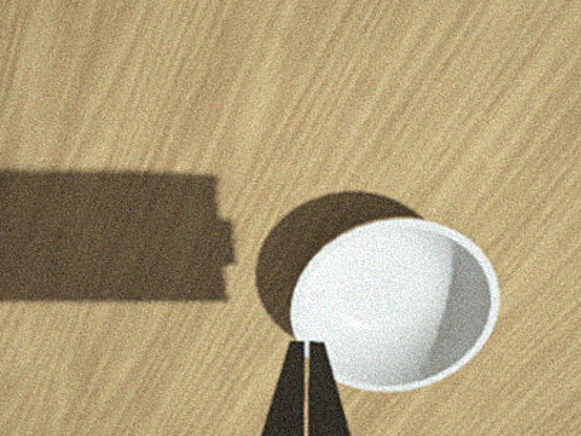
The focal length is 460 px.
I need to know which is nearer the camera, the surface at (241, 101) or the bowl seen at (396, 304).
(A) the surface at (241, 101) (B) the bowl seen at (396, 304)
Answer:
(A) the surface at (241, 101)
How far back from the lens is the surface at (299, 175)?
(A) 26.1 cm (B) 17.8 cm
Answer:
(B) 17.8 cm
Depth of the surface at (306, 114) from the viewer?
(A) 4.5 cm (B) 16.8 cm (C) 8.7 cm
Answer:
(B) 16.8 cm
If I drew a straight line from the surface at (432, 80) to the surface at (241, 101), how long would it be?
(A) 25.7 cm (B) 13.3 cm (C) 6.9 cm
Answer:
(C) 6.9 cm
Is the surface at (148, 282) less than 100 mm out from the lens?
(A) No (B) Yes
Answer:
(A) No
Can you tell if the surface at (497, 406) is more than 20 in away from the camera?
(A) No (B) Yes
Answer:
(A) No
